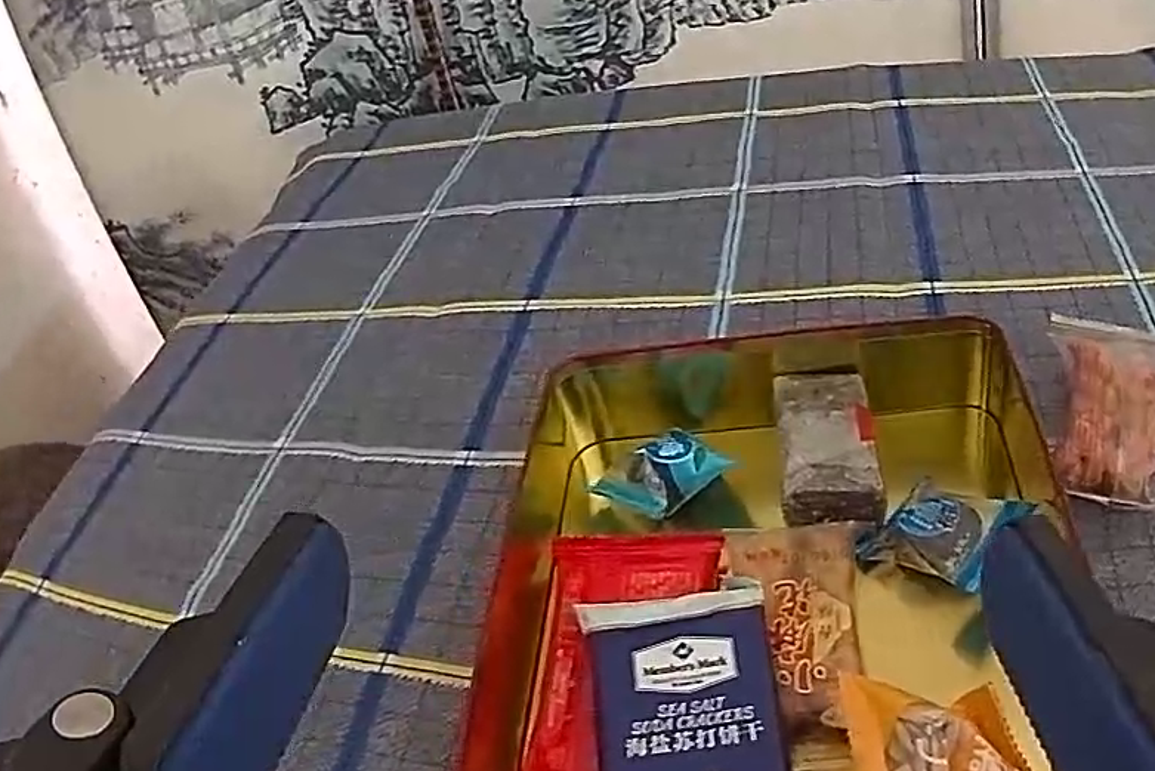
Input: To group a napkin with the brown bar, which side of the photo, right or left, should it be placed on?
Output: Right.
Input: Scanning the photo from top to bottom, which of the brown bar or the red packet at [590, 681] would you reach last?
Output: The red packet.
Input: Turning the picture 90 degrees clockwise into portrait, which half would hold the red tin at [1019, 444], the bottom or top?
Output: Bottom.
Input: If you trim the photo inward from its right edge, which gets cut off first, the brown bar or the red packet at [590, 681]?
Output: The brown bar.
Input: Reading the image from its top edge downward, does the brown bar come before the blue cracker pack?
Output: Yes.
